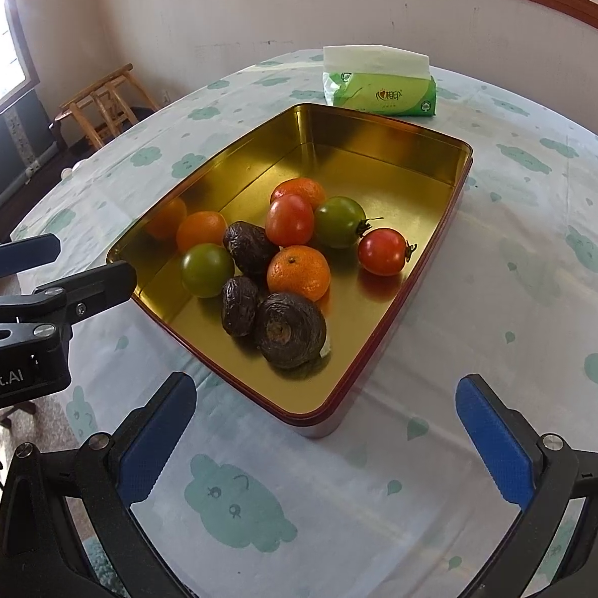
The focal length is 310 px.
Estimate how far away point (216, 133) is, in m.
0.35
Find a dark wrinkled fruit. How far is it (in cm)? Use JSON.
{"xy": [291, 326], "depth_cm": 15.9}
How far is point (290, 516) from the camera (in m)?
0.12
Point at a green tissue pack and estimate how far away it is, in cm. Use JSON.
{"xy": [389, 81], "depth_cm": 30.4}
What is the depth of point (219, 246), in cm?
19.3
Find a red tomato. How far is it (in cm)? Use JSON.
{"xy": [291, 217], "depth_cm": 18.8}
